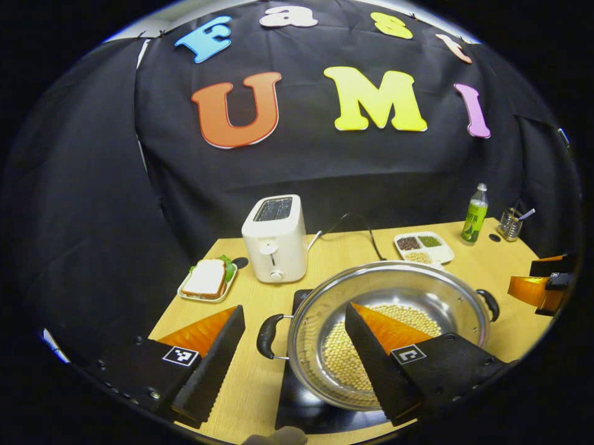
Seen from the camera, point (430,188) lies at a depth of 60.1 centimetres.
Point (352,353) sits 20.4 centimetres from the camera.
Between point (398,275) and point (155,316), the more distant from the lens is point (155,316).
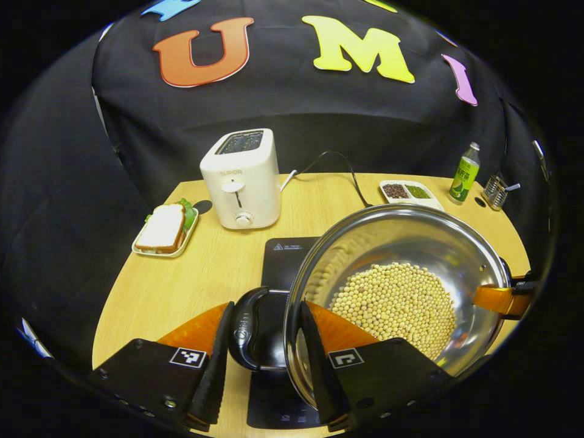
Seen from the camera, point (355,142) lies at a depth of 52.7 centimetres.
Point (133,305) sits 21.7 centimetres from the camera.
Between point (258,95) and point (362,152), the more distant from the lens is point (362,152).
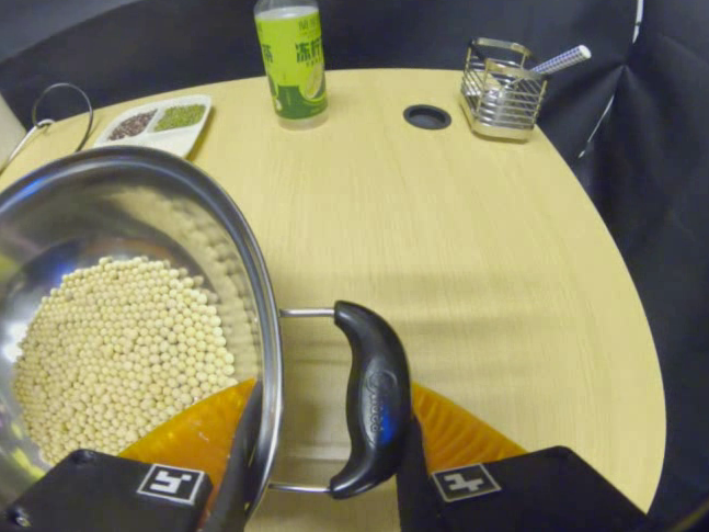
Seen from the camera, point (113,113) lies at a depth of 40.7 centimetres.
Point (170,163) sits 16.5 centimetres from the camera.
Between point (48,348) and point (555,132), the more distant from the lens is point (555,132).
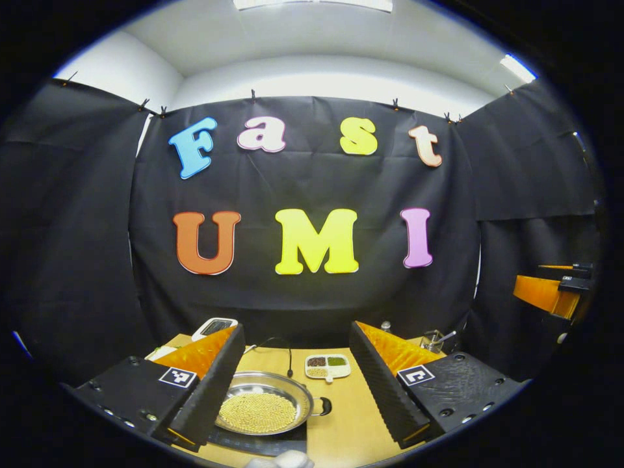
Seen from the camera, point (398,288) lies at a depth of 83.6 centimetres.
Point (232,314) sits 76.7 centimetres from the camera.
